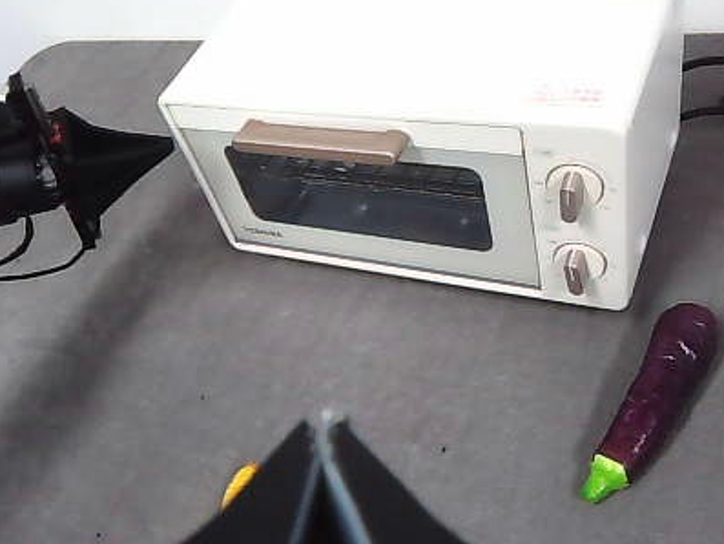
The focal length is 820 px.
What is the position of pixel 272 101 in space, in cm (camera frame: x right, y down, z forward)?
(-6.6, -12.6, 60.7)

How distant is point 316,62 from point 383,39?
0.178 ft

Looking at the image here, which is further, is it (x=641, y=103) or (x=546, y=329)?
(x=546, y=329)

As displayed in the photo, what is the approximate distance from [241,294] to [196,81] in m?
0.210

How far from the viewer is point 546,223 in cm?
58.7

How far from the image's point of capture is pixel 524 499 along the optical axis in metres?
0.576

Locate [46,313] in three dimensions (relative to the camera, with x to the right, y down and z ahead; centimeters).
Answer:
(-31.3, 4.1, 80.5)

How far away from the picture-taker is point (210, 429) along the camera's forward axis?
2.200 ft

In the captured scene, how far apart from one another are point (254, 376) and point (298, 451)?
0.591 meters

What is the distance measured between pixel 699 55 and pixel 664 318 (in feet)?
1.230

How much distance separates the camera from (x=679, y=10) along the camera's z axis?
62.1 cm

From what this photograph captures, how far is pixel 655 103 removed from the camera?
58.9cm

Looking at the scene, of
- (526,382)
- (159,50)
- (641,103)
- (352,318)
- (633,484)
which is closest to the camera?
(641,103)

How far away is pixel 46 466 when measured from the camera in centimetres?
68.1

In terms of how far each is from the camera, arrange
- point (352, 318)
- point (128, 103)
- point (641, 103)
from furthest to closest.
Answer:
point (128, 103) > point (352, 318) > point (641, 103)

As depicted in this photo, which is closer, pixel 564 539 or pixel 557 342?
pixel 564 539

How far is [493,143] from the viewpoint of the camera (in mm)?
550

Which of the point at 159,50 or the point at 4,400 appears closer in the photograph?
the point at 4,400

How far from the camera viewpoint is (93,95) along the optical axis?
1058mm

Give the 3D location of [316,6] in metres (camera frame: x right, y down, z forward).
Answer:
(-0.038, -0.220, 0.682)

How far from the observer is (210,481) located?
638 millimetres

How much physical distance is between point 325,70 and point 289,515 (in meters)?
0.552

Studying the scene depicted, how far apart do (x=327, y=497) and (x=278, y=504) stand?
1.4 cm
